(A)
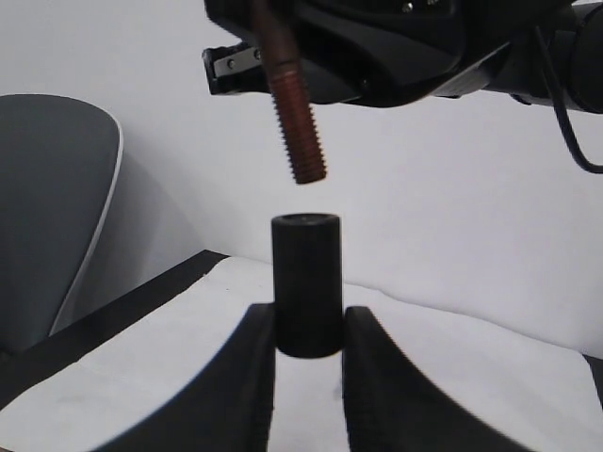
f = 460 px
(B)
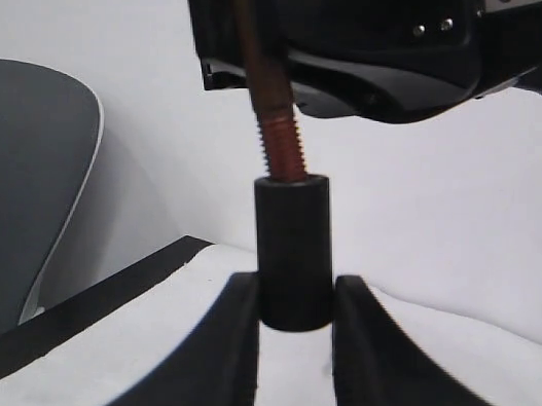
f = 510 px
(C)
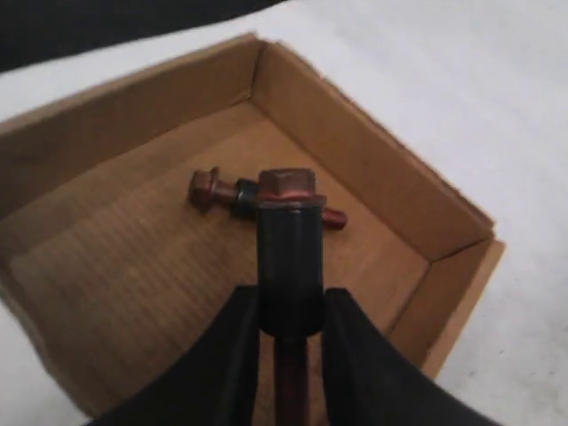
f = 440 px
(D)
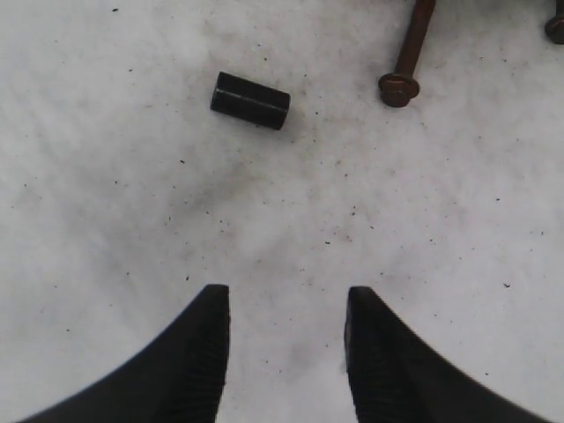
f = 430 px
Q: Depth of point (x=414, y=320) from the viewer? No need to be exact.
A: Roughly 22 centimetres from the viewpoint.
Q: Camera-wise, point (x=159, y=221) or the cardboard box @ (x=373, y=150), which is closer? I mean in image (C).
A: Point (x=159, y=221), it seems.
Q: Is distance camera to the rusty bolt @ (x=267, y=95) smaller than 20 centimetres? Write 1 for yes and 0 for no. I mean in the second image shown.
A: 1
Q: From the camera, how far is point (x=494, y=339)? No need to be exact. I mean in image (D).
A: The camera is 22 centimetres from point (x=494, y=339).
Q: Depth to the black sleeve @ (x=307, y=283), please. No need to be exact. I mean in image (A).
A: The depth is 11 centimetres.
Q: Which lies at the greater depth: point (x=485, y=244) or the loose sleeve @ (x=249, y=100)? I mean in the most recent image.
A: Point (x=485, y=244).
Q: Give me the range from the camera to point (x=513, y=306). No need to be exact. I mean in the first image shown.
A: Roughly 70 centimetres from the viewpoint.
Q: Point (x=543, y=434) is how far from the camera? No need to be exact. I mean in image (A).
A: I'd say 51 centimetres.
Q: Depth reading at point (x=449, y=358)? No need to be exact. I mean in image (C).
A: Somewhere near 20 centimetres.
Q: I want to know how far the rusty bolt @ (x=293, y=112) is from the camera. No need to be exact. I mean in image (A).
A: Estimated at 11 centimetres.
